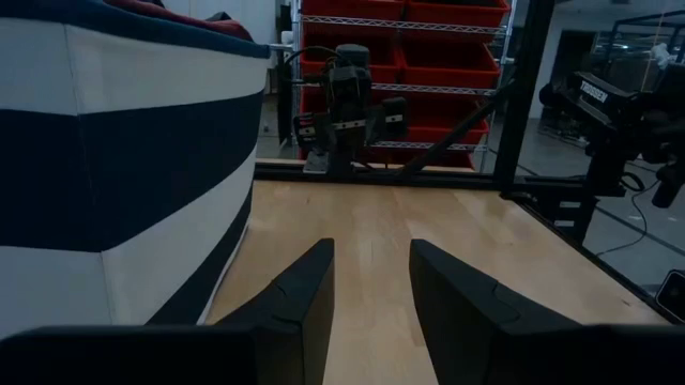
1. What's the range from the camera to the point at x=632, y=154? Roughly is fine.
Approx. 74 centimeters.
2. How far back from the lens is the point at x=73, y=316? Roughly is fine.
Approx. 17 centimeters.
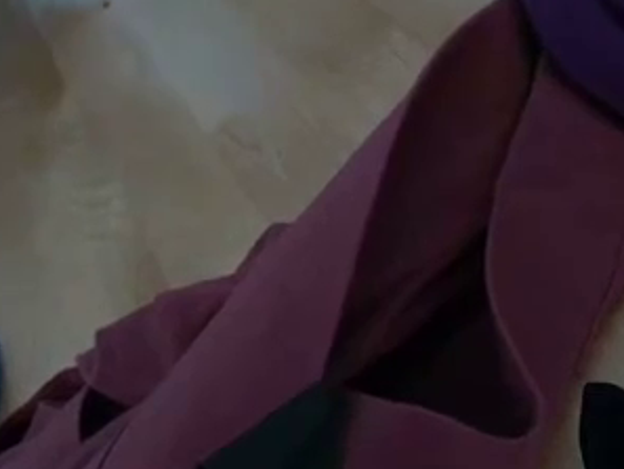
3. What's the range from the camera to the point at x=452, y=263? Roughly is fine.
Approx. 17 centimeters.
4. How far back from the lens is the point at x=38, y=78? Roughly is fine.
Approx. 38 centimeters.
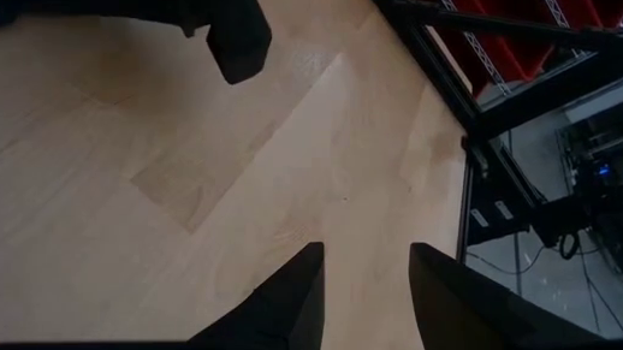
5. What's the range from the camera to the point at x=70, y=88? Roughly is fine.
Approx. 20 centimeters.
6. How far back from the lens is the point at x=201, y=67? Roughly is fine.
Approx. 27 centimeters.
